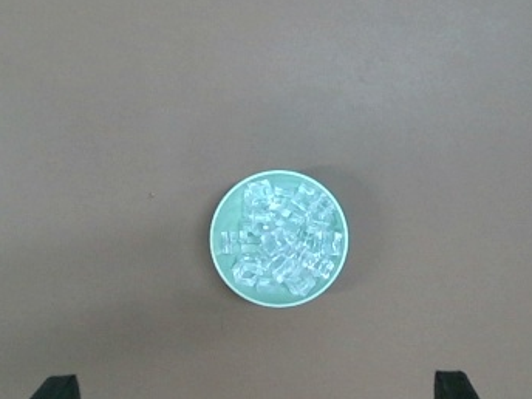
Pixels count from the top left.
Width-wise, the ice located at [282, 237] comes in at 12.1 centimeters.
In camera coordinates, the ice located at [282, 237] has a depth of 59.1 centimeters.
